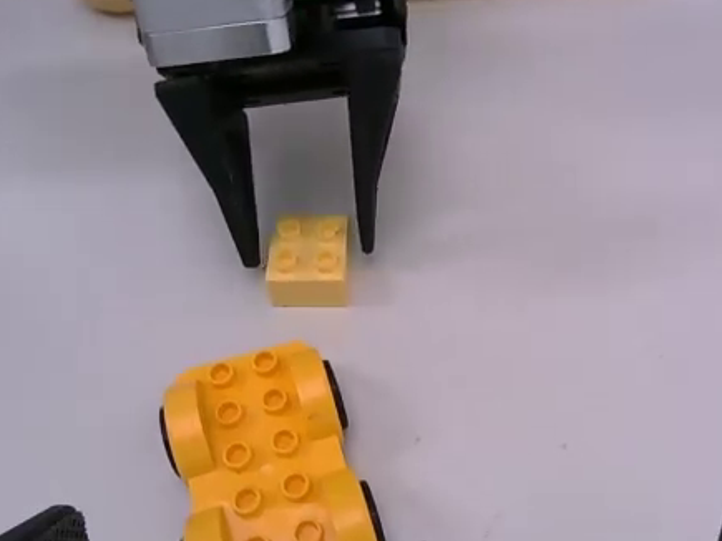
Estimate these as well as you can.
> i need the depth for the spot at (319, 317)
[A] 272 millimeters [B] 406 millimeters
A
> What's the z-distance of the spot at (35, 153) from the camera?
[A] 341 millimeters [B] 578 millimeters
A
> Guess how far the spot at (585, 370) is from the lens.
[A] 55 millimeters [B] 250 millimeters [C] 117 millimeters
B
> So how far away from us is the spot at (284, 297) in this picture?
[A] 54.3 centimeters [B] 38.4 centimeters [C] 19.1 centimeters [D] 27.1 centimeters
D
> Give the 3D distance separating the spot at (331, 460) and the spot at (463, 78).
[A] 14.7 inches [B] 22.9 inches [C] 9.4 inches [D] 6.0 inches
C
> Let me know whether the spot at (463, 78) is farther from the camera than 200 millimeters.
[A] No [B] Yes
B
